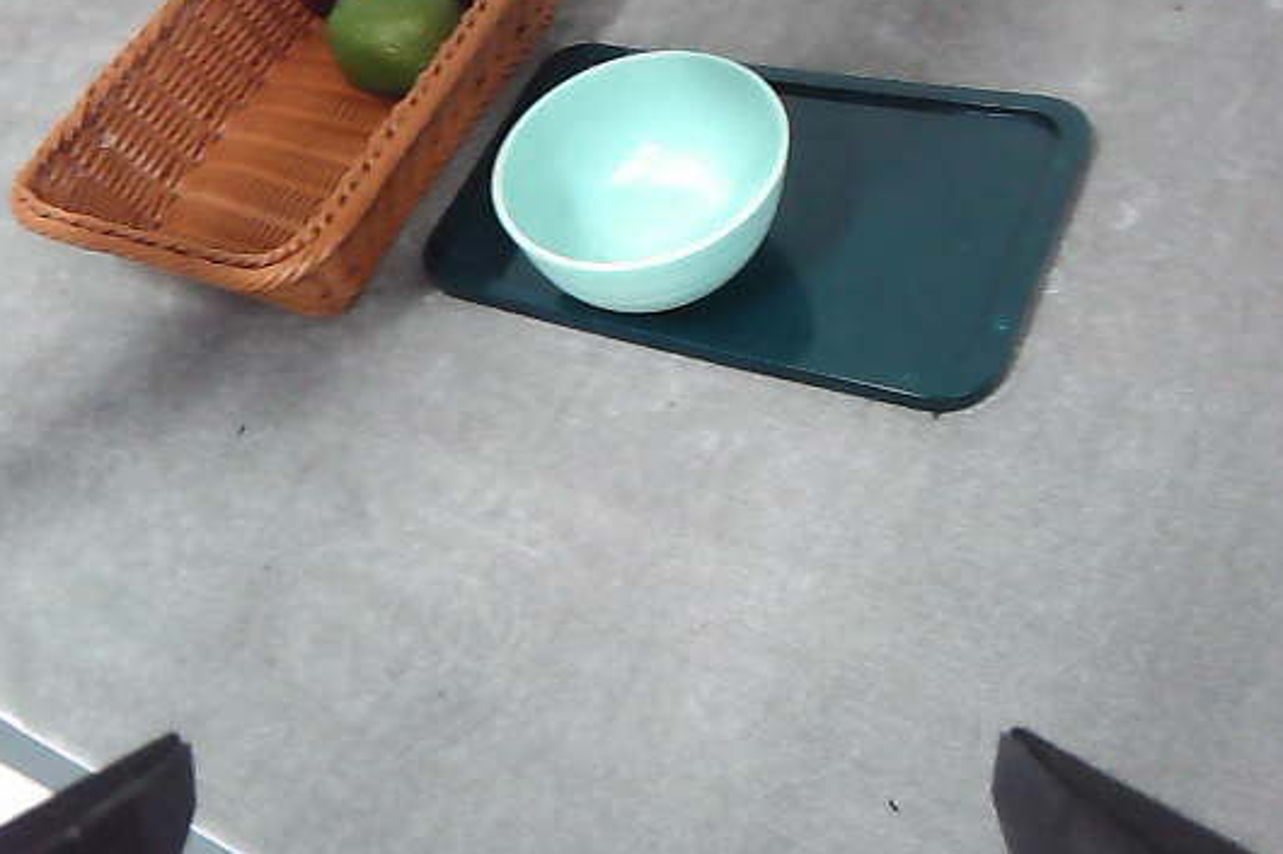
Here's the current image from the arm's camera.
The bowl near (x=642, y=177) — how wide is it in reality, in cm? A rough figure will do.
Approx. 12 cm
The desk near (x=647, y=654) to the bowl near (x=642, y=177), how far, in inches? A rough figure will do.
Approx. 9 in
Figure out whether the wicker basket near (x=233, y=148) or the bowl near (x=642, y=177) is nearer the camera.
The bowl
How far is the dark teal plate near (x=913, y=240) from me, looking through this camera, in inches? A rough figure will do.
Approx. 18 in
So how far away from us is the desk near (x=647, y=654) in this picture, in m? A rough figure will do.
Approx. 0.39 m
